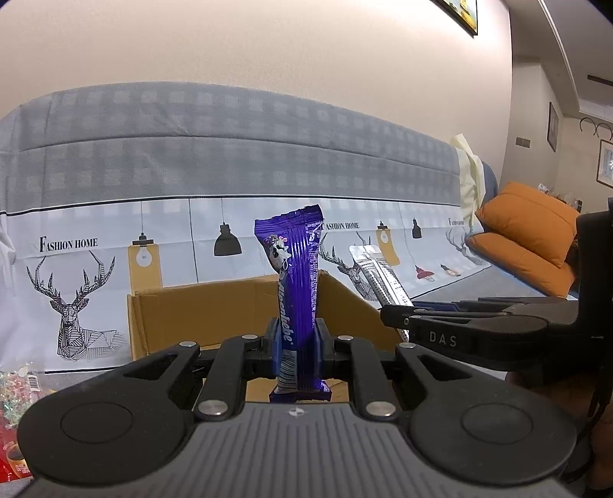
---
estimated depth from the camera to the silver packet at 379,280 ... 25.4 cm
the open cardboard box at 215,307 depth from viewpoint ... 36.5 cm
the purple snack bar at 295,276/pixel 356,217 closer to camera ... the purple snack bar at 295,276
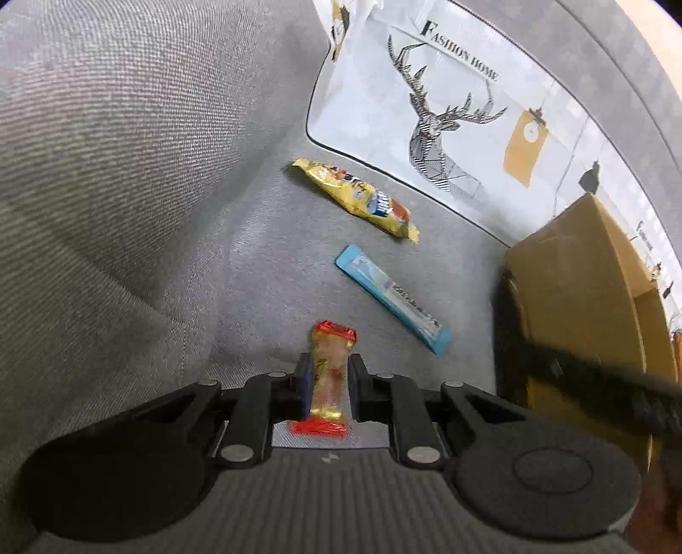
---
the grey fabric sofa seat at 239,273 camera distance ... 20.0 cm
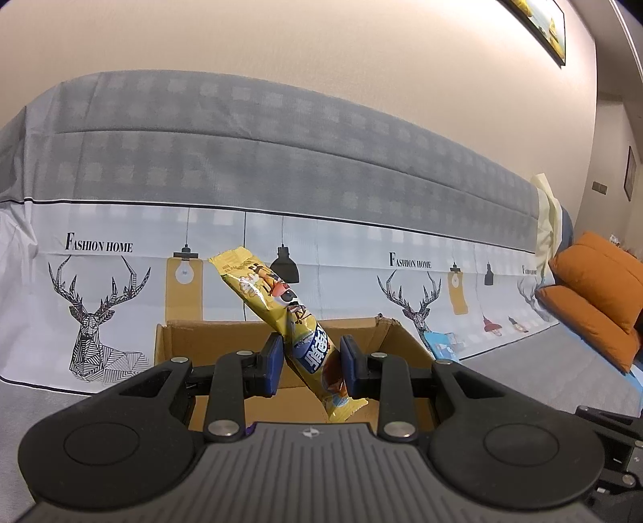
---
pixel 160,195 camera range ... 44.3 cm
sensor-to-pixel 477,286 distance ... 74.2 cm
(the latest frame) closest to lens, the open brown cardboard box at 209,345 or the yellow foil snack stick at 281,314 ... the yellow foil snack stick
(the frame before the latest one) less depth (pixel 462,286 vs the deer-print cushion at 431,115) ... pixel 462,286
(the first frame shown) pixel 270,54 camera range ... 66.2 cm
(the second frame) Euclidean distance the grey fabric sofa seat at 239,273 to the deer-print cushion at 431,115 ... 32.4 cm
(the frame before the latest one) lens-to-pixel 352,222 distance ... 25.9 cm
